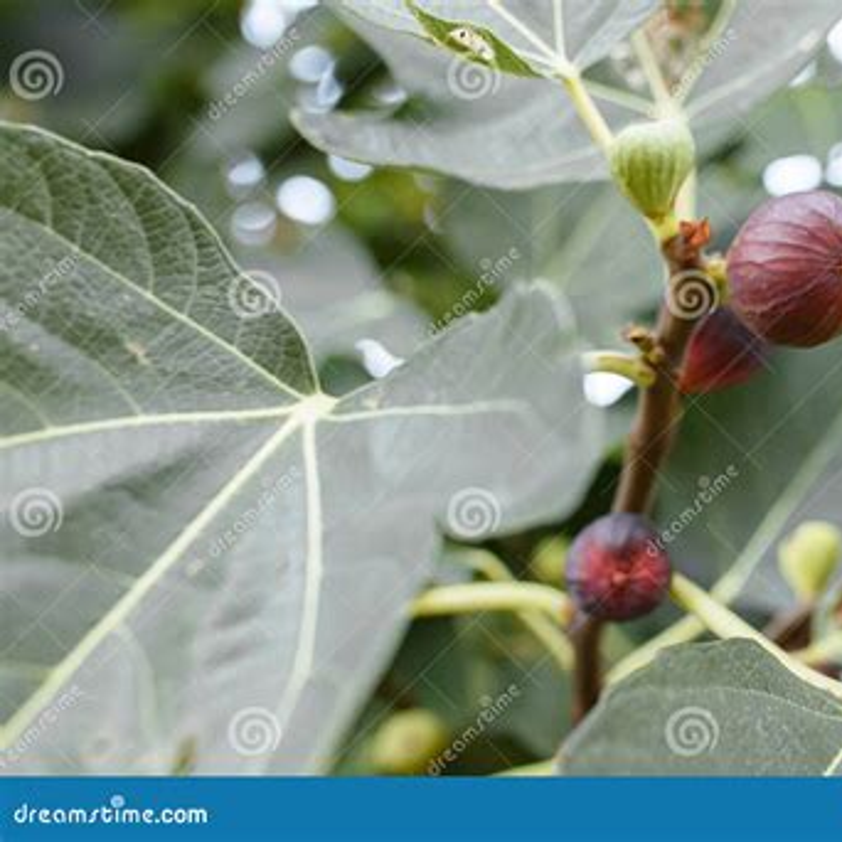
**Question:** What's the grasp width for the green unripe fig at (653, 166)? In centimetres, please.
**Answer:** About 2.2 cm across.

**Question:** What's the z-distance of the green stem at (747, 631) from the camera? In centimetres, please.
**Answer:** Its depth is about 72.8 cm.

